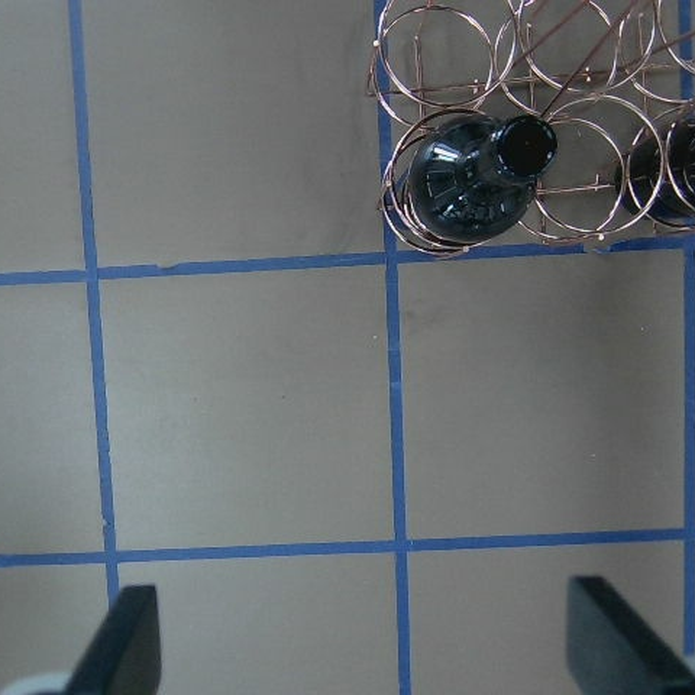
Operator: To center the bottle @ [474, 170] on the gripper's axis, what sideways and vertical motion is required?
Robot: Right by 0.071 meters / up by 0.131 meters.
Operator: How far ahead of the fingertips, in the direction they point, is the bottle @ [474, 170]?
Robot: 0.189 meters.
